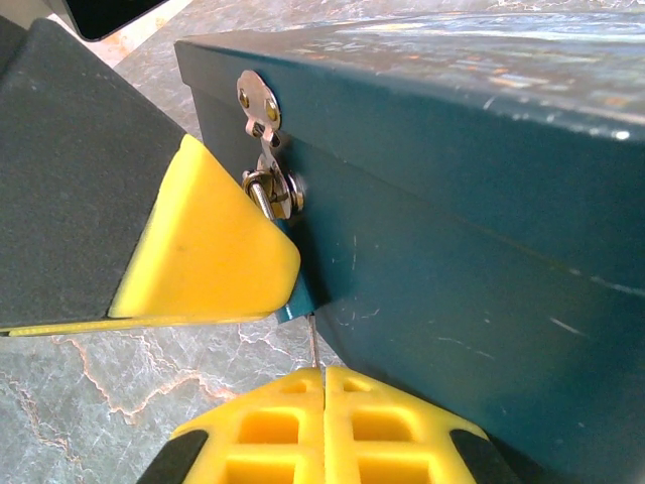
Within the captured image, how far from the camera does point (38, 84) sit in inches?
2.63

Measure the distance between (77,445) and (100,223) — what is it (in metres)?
0.217

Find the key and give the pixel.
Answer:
(314, 348)

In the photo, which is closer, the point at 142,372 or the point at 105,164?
the point at 105,164

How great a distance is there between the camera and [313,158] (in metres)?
0.082

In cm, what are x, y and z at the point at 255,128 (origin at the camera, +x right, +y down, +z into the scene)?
(-1.7, -2.6, 9.1)

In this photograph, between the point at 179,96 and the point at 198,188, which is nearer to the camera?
the point at 198,188

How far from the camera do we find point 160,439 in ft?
0.653

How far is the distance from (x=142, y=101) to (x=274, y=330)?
155 mm

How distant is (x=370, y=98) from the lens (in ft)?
0.187

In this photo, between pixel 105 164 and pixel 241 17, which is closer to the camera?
pixel 105 164

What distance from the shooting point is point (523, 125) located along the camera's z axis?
0.040 m

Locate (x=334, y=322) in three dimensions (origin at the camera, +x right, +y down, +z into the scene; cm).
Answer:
(0.2, 2.2, 10.4)

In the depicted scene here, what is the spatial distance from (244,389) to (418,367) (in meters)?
0.142

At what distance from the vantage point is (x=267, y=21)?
1.391ft

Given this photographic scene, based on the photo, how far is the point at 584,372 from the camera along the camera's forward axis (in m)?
0.047

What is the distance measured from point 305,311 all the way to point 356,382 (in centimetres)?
2.1

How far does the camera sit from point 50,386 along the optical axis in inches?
9.87

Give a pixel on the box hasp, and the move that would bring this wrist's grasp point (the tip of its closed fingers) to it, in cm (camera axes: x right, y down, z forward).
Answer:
[258, 101], offset (-1.5, -6.5, -0.8)
